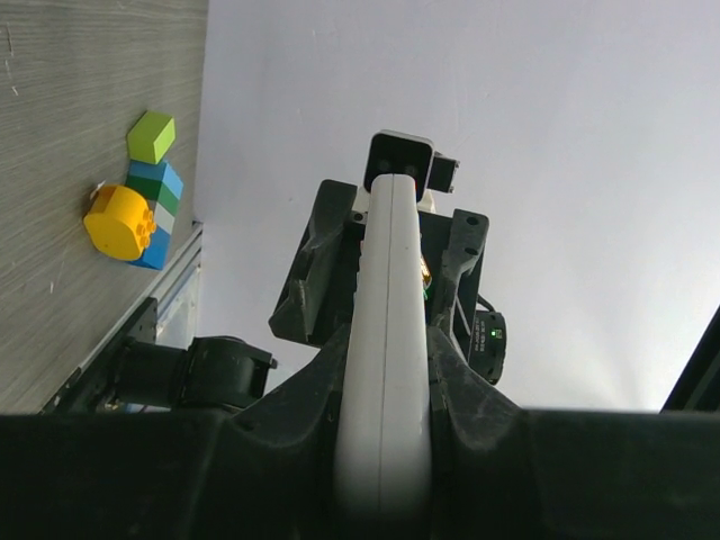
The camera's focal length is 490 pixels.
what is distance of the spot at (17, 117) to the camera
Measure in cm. 30.0
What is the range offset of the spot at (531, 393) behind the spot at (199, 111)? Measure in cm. 27.0
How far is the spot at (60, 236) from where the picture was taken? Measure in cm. 37.3
